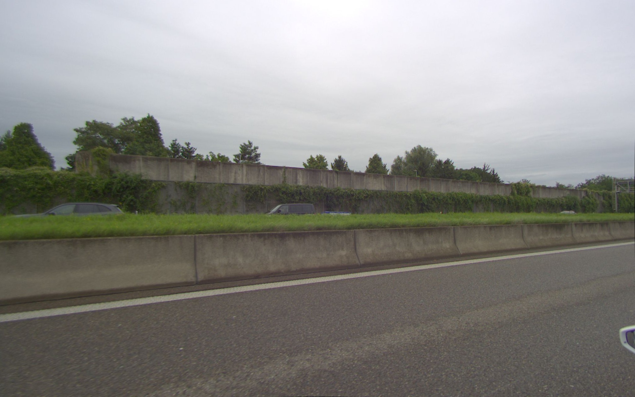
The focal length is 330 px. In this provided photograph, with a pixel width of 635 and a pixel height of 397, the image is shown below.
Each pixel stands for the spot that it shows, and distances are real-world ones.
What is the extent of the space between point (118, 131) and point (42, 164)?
14.9m

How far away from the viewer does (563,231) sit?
1273 centimetres

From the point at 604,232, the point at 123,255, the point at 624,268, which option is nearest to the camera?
the point at 123,255

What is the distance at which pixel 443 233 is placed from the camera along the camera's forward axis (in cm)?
914

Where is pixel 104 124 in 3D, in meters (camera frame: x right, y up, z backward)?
(-27.41, 9.33, -41.47)

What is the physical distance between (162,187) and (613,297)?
33.5 metres

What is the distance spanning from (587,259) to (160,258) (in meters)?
10.2

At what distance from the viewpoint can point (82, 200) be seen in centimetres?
2835

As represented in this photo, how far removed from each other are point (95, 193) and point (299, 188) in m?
20.0

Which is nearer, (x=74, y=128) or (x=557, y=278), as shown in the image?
(x=557, y=278)

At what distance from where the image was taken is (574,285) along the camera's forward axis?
598cm

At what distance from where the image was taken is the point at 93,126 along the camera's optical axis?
42624 mm

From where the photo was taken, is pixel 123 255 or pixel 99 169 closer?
pixel 123 255

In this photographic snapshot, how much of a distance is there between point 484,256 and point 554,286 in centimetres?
297

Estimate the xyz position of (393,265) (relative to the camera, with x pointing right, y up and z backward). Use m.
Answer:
(1.74, -1.45, -7.68)

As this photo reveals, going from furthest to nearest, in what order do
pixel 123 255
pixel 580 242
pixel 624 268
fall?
1. pixel 580 242
2. pixel 624 268
3. pixel 123 255

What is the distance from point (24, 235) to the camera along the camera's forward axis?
4767mm

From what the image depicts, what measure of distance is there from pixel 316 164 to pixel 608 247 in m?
34.1

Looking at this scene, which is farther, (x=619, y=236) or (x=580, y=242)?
(x=619, y=236)

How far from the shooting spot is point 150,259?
17.6 ft

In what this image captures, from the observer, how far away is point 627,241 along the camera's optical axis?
13.3 metres

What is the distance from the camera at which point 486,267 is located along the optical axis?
7468mm

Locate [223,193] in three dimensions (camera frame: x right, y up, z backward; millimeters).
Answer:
(-10288, 774, -34849)
